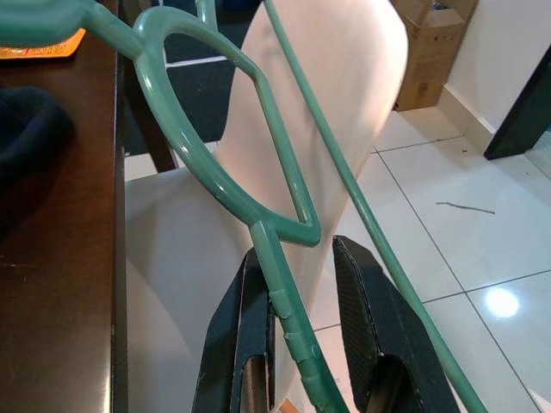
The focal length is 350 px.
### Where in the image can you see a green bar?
(x=281, y=292)

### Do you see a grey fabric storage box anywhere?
no

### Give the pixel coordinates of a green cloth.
I can't spot any green cloth.

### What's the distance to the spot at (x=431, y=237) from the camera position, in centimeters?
105.9 cm

